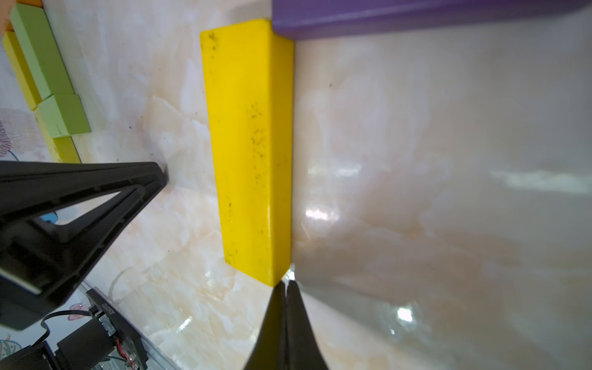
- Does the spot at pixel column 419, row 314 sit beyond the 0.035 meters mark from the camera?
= yep
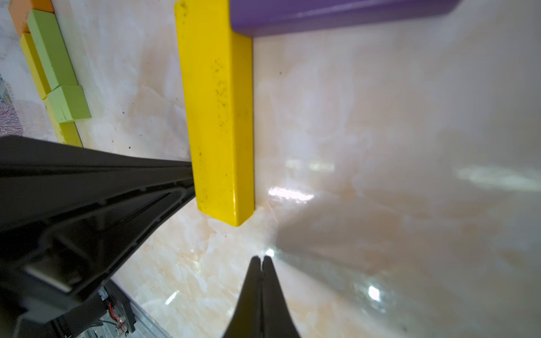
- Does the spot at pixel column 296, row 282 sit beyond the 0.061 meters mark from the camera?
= yep
